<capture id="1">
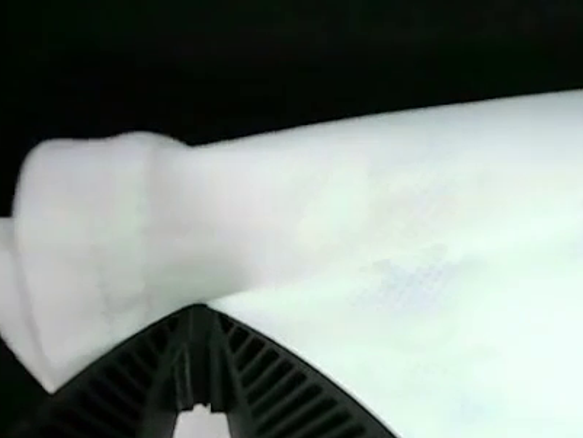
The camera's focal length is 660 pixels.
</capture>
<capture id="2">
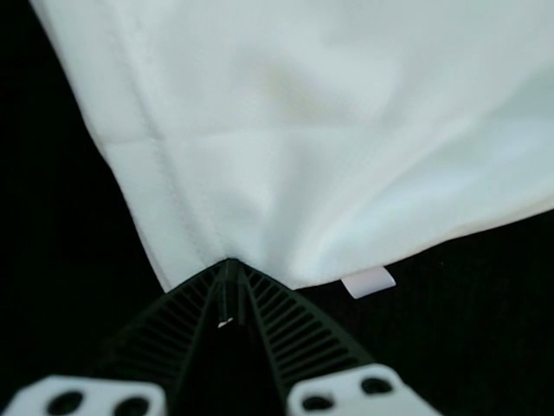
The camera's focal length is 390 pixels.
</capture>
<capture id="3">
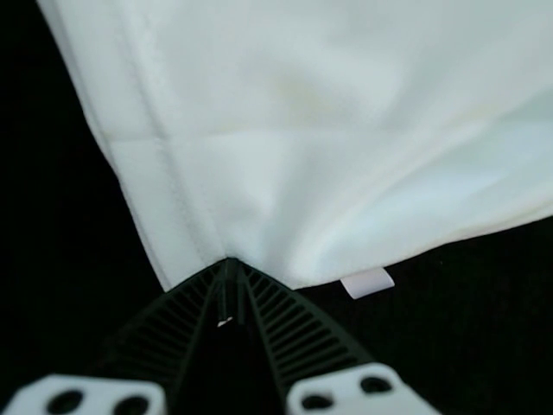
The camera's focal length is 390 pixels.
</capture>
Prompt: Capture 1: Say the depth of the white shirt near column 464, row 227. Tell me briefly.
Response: Somewhere near 14.0 centimeters.

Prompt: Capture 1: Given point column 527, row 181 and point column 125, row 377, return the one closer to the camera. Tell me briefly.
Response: The closer one is point column 125, row 377.

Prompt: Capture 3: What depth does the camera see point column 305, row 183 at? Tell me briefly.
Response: Estimated at 14.2 centimeters.

